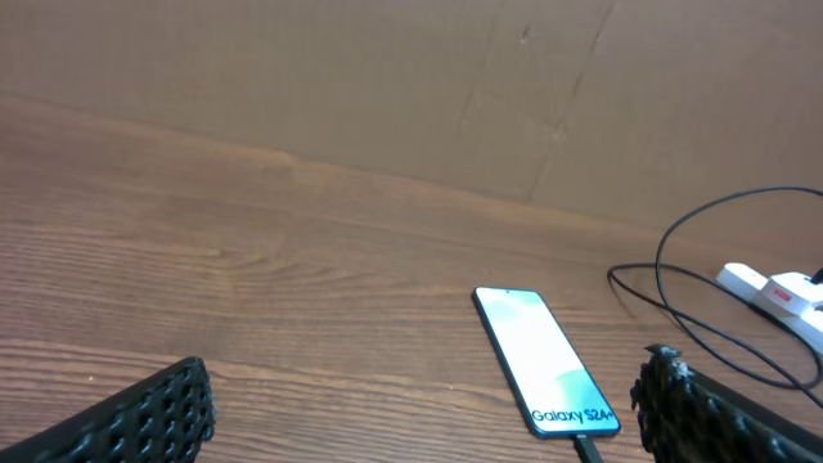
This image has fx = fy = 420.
end effector to the phone located at column 563, row 405 axial ... 6.1 inches
the phone located at column 563, row 405 left or right of hand ... Right
